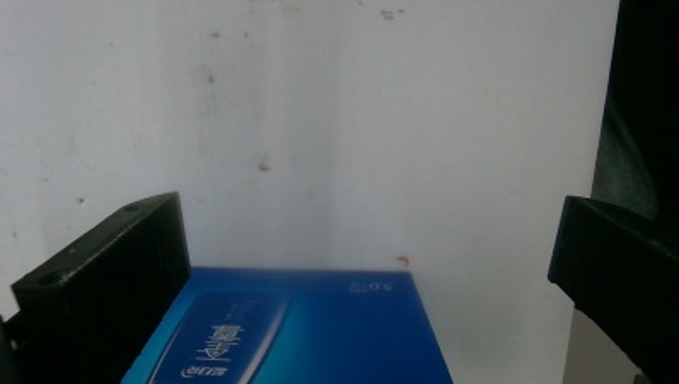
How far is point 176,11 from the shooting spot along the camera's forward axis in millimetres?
264

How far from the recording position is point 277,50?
10.64 inches

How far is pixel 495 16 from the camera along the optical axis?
265 mm

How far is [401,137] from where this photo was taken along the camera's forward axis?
0.28 m

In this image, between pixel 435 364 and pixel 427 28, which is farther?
pixel 427 28

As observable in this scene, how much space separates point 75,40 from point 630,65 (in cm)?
47.7

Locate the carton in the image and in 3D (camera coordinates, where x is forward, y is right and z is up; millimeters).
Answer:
(302, 338), at (215, -22, -86)

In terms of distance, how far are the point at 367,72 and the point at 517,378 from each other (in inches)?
11.69

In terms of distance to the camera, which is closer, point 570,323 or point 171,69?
point 171,69

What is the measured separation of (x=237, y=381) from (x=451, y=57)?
0.819ft

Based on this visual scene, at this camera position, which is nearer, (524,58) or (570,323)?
(524,58)

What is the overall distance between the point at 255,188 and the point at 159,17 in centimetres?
14.2

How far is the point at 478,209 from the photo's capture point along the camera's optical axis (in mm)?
298

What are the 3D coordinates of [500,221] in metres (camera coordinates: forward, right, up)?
(0.300, 0.129, -0.023)

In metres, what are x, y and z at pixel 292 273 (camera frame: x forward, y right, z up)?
(0.299, -0.038, -0.066)

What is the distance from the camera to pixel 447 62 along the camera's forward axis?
0.27 meters

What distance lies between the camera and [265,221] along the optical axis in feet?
0.98

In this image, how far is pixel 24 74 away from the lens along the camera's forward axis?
274 millimetres
